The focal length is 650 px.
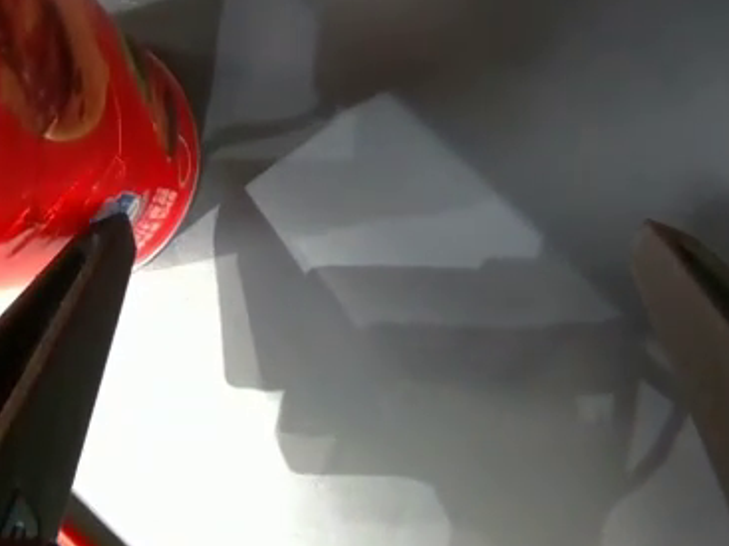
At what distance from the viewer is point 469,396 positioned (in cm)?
18.0

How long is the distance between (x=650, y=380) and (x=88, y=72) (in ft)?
0.524

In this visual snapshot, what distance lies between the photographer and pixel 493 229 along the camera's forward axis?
18.1 centimetres

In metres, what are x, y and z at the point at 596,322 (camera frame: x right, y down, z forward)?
(0.064, 0.014, 0.182)

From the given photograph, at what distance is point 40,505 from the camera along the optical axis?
85 millimetres

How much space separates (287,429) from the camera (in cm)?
17.8

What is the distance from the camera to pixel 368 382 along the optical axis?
179mm

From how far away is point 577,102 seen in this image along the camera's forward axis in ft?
0.599

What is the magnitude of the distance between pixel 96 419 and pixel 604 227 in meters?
0.151

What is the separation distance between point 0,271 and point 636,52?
170 millimetres

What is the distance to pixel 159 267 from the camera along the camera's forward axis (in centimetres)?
17.9

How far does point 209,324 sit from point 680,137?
14.2 centimetres

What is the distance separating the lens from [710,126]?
184 millimetres

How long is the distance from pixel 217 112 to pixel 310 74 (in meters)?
0.028

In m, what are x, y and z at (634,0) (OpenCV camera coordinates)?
(0.077, -0.077, 0.184)

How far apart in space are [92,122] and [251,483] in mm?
110

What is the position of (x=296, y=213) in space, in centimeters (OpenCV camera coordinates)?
(-1.9, -1.7, 17.9)

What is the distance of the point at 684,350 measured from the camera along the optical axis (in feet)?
0.360
